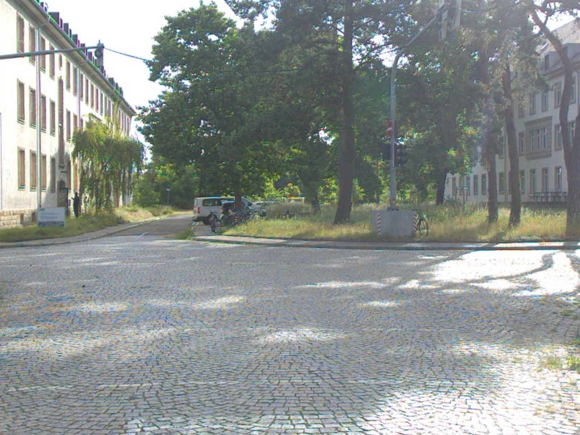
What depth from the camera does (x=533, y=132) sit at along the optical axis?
78.2m

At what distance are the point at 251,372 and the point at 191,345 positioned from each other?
63.5 inches

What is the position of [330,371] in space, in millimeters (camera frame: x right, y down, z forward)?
(363, 1305, 7549)

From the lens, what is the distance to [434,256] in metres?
22.8

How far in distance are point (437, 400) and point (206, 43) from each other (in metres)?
45.3

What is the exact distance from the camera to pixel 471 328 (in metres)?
10.3

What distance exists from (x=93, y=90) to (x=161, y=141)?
2489 cm

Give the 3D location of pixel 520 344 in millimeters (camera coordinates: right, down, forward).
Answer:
(2538, 1334, 9347)

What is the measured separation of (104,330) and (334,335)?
8.93 ft

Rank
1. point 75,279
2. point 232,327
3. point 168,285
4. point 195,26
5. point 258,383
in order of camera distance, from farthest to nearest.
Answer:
point 195,26
point 75,279
point 168,285
point 232,327
point 258,383

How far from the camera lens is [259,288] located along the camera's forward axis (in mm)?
14755

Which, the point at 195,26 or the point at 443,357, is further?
the point at 195,26

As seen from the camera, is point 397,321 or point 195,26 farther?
point 195,26

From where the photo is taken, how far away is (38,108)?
165 ft

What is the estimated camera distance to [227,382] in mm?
7213

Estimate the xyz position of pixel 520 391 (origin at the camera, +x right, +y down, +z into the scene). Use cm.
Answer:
(190, 137, 701)

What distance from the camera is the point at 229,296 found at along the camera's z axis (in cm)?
1345

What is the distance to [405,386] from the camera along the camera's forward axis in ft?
23.2

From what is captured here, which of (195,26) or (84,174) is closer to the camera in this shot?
(195,26)

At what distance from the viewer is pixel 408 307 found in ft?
40.3

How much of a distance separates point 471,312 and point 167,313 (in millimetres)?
4176

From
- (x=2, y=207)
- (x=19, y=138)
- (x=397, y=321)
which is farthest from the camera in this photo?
(x=19, y=138)

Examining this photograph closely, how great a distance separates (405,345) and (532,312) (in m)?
3.66
